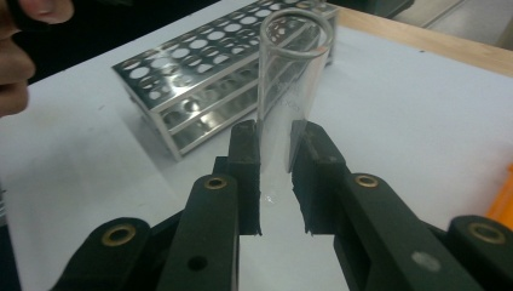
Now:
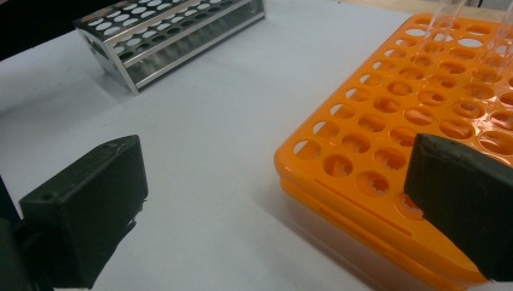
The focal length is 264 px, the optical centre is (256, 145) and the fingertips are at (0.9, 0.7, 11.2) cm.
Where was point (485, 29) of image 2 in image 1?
out of view
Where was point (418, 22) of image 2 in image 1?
out of view
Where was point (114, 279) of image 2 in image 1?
out of view
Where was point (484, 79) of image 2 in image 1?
out of view
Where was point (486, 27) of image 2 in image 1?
out of view
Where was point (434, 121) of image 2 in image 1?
out of view
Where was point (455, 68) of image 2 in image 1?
out of view
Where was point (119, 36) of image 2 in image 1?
[168, 103]
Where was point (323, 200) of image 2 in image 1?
out of view
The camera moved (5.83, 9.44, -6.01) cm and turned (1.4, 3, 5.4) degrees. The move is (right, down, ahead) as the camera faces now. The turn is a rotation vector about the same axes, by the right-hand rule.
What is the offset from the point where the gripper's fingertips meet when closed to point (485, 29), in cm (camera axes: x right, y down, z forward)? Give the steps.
Match in image 1: out of view, so can't triangulate
Estimated depth ~ 23.9 cm
Right of the camera ~ 21.0 cm
Down from the camera ~ -10.5 cm
Offset = (right, down, depth) - fingertips = (21.0, -10.5, 23.9) - (0.9, 0.7, 11.2) = (20.1, -11.2, 12.7) cm
Would the fingertips close on that exact spot? no
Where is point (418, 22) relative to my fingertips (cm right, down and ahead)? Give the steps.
Match in image 1: out of view, so can't triangulate
Estimated depth ~ 26.6 cm
Right of the camera ~ 16.5 cm
Down from the camera ~ -12.5 cm
Offset = (right, down, depth) - fingertips = (16.5, -12.5, 26.6) - (0.9, 0.7, 11.2) = (15.6, -13.2, 15.4) cm
Would the fingertips close on that exact spot? no
